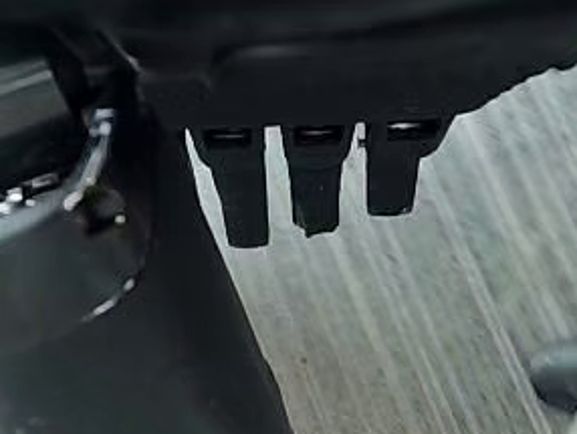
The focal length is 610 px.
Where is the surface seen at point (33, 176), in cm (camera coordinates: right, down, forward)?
(-2.6, -0.4, 6.1)

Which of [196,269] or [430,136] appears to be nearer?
[196,269]

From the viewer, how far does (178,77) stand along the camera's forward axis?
0.209 feet

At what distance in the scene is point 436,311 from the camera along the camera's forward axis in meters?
0.609

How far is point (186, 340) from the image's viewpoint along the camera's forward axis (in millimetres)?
71

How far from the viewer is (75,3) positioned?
0.053 m

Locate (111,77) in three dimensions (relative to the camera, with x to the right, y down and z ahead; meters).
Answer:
(-0.018, -0.014, 0.063)

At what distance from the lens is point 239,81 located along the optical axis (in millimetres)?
65

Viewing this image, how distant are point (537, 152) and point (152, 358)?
1.881 feet

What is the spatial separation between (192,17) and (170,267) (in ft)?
0.089

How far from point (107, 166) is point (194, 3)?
1.8 cm

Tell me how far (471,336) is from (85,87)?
1.916ft

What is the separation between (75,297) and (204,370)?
2.0 cm

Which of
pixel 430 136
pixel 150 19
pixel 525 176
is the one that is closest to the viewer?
pixel 150 19

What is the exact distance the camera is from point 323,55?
62 mm

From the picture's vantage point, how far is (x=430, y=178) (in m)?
0.618

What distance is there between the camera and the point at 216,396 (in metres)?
0.075

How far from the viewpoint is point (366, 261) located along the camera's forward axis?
0.639 metres

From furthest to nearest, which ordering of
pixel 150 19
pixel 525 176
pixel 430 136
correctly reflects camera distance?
1. pixel 525 176
2. pixel 430 136
3. pixel 150 19

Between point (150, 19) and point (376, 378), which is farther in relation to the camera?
point (376, 378)

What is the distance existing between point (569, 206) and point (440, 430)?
0.802 feet

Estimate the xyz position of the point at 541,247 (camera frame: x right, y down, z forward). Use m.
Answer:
(0.230, 0.030, 0.577)
